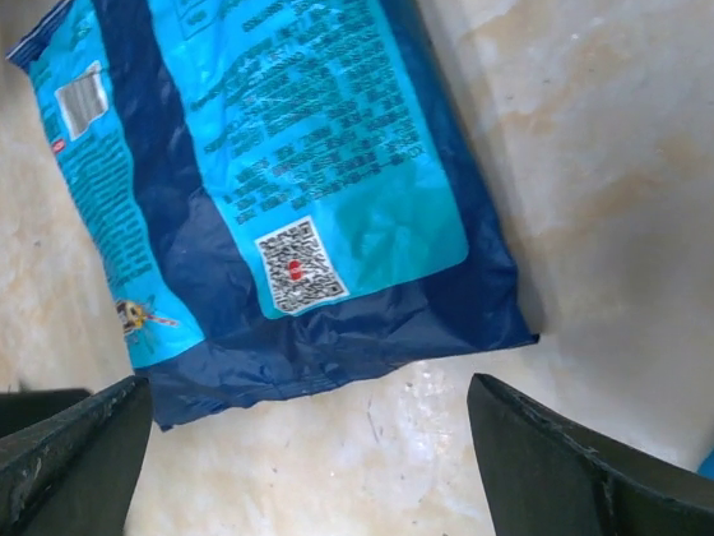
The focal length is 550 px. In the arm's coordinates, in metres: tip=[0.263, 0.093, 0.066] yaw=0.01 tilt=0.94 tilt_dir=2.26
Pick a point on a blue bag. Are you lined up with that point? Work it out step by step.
Blue bag: at (277, 186)
Spot straight below the gripper: (387, 356)
Offset right in the picture ≈ -0.029 m
Offset up in the picture ≈ 0.053 m
Picture right, in the arm's axes = (cos(yaw), sin(yaw)) = (cos(0.01), sin(0.01)) = (1.000, 0.010)
Picture up, in the arm's axes = (-sin(yaw), cos(yaw)) = (-0.010, 1.000)
Move = offset right × picture right + offset up × picture up = -0.029 × (1.000, 0.010) + 0.053 × (-0.010, 1.000) = (-0.030, 0.053) m
Target = tip + move = (0.263, 0.093) + (-0.030, 0.053) = (0.233, 0.146) m
Length of the move = √((-0.030)² + 0.053²) = 0.061 m
Lined up (within 0.02 m)? 0.061 ≥ 0.02, so no
